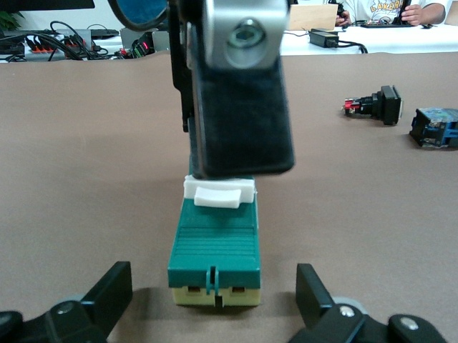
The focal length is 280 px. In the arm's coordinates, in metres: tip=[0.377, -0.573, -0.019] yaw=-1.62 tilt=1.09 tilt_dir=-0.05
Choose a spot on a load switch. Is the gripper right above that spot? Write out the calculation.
Load switch: pixel (215, 250)
Going straight down, the gripper lands at: (213, 279)
Offset right in the picture ≈ 0.003 m
Offset up in the picture ≈ -0.012 m (measured in the arm's xy plane; from this camera angle, the point appears above the landing spot)
Picture right, in the arm's axes = (cos(yaw), sin(yaw)) = (cos(-1.62), sin(-1.62)) = (-0.049, -0.999)
Picture up, in the arm's axes = (-sin(yaw), cos(yaw)) = (0.999, -0.049)
Move = offset right × picture right + offset up × picture up = 0.003 × (-0.049, -0.999) + (-0.012) × (0.999, -0.049) = (-0.012, -0.002) m
Target = tip + move = (0.377, -0.573) + (-0.012, -0.002) = (0.365, -0.575) m
Distance to move = √((-0.012)² + (-0.002)²) = 0.012 m
Lined up (within 0.02 m)? 0.012 < 0.02, so yes
